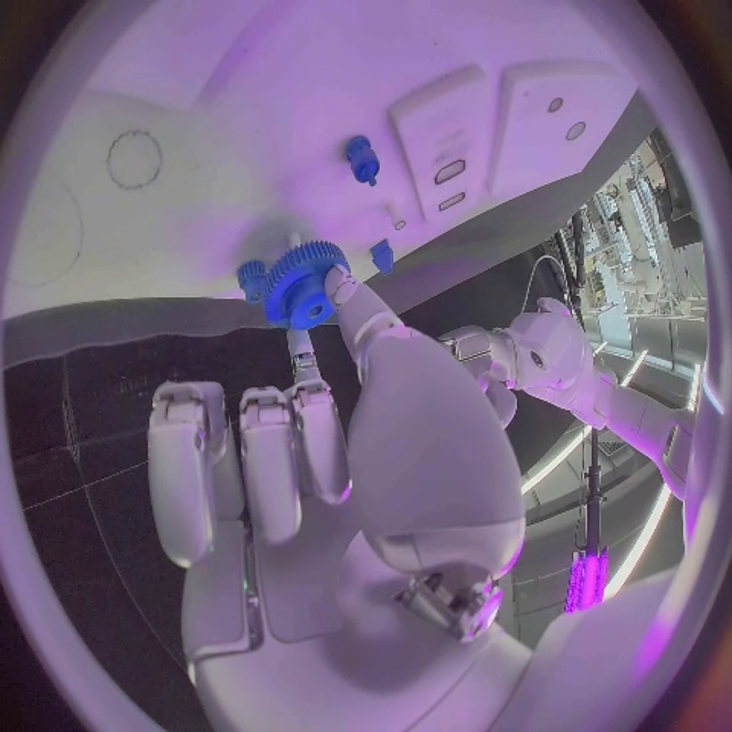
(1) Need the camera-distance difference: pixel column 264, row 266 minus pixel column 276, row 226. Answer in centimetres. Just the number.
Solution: 2.8
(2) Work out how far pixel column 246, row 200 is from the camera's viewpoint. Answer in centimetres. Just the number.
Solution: 8.6
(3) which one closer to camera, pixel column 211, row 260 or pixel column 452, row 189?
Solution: pixel column 211, row 260
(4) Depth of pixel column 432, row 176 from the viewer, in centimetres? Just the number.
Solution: 11.1
